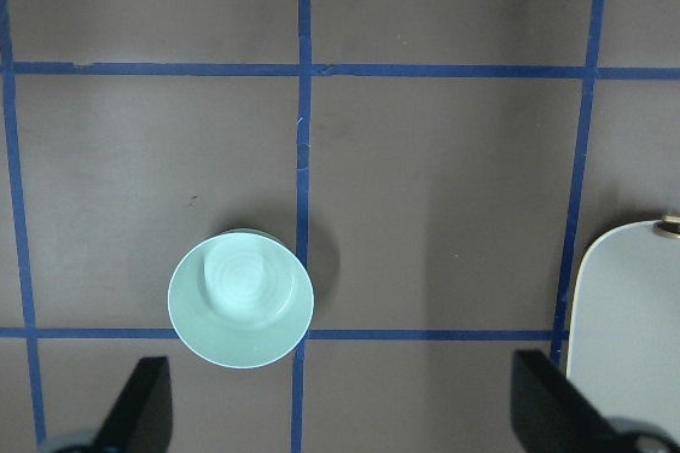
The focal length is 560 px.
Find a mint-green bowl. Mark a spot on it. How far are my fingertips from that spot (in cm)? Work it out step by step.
Where the fingertips would meet: pixel (337, 365), depth ≈ 16.0 cm
Mint-green bowl: pixel (240, 301), depth ≈ 50.3 cm
Ahead = object depth - fingertip depth = 50.3 - 16.0 = 34.3 cm
Right of the fingertips ≈ -6.1 cm
Down from the fingertips ≈ 6.6 cm
Straight-line distance = √(ahead² + right² + down²) = √(34.3² + (-6.1)² + 6.6²) = 35.5 cm
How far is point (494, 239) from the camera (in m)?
0.495
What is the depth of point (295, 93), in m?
0.467
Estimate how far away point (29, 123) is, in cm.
47.1
